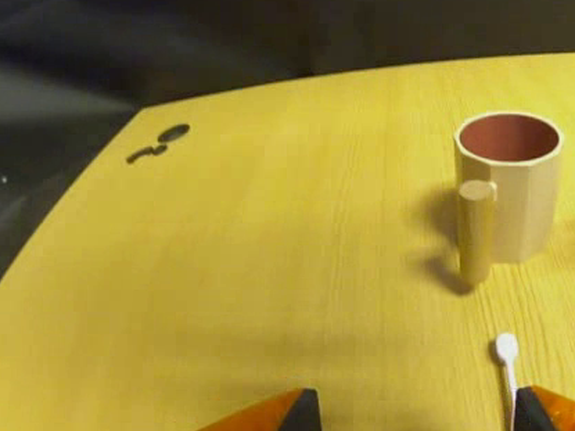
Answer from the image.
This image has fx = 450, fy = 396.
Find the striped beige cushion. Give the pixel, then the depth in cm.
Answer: I don't see a striped beige cushion.
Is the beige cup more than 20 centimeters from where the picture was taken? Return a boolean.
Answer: true
